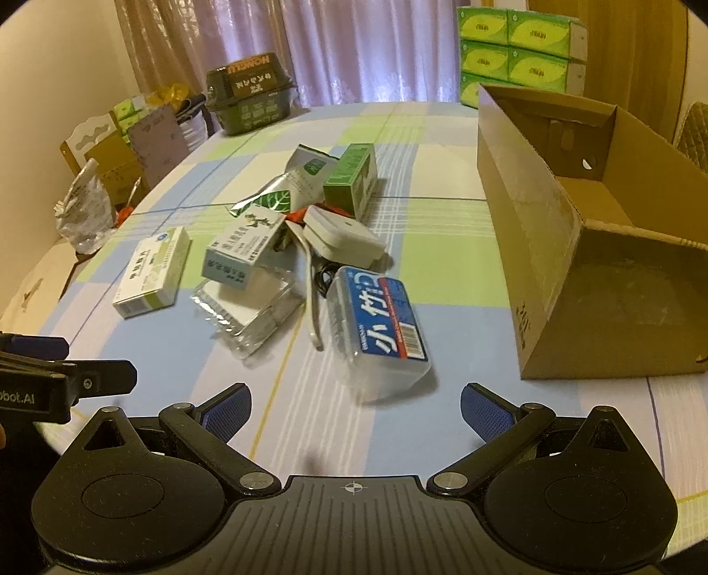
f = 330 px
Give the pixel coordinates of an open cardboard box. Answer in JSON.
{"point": [574, 248]}
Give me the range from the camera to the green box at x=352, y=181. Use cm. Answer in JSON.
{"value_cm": 31.8}
